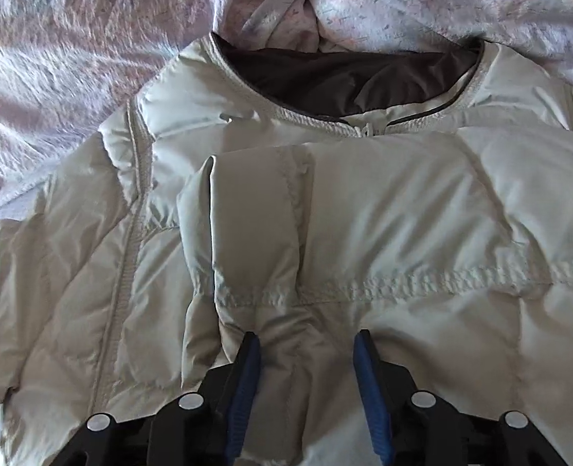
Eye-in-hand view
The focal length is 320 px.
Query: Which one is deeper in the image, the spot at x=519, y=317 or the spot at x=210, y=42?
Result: spot at x=210, y=42
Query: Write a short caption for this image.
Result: A robot gripper poised over a folded puffer jacket.
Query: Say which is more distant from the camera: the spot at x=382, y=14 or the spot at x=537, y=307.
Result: spot at x=382, y=14
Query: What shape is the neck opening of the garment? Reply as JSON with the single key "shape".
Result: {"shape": "curved"}
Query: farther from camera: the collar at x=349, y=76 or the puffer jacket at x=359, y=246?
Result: collar
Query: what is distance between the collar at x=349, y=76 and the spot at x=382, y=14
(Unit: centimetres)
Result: 5.7
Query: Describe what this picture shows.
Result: A pale, padded jacket lies partly folded on a shiny, crinkled surface, with two dark gripper fingers reaching in from the bottom edge.
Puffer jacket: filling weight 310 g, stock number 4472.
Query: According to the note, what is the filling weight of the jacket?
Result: 310 g
